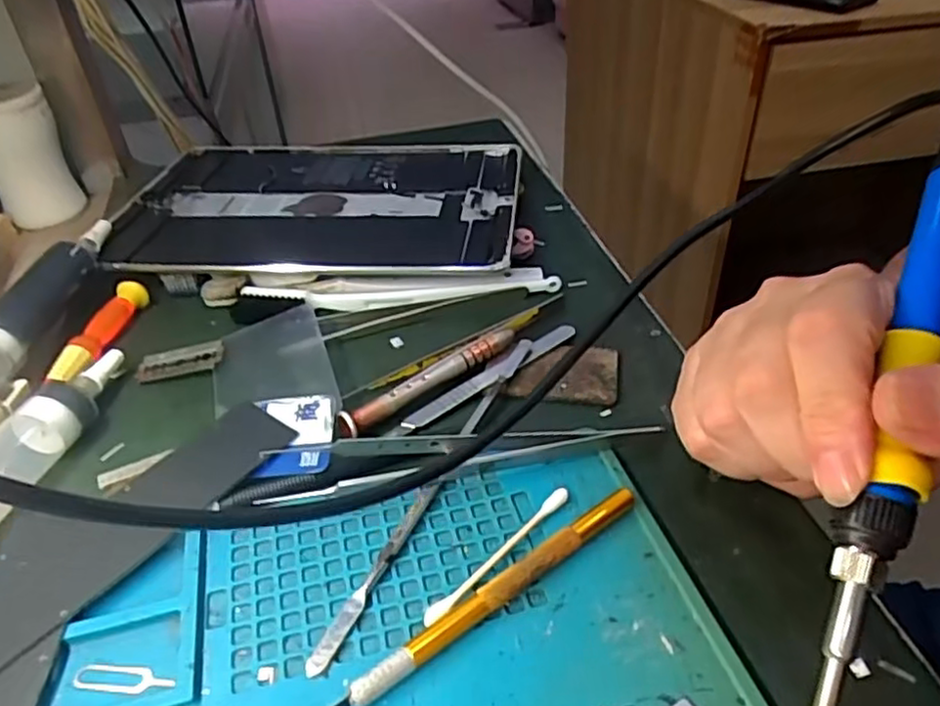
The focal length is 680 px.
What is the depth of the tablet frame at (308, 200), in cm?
43.5
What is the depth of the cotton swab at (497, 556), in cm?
23.6
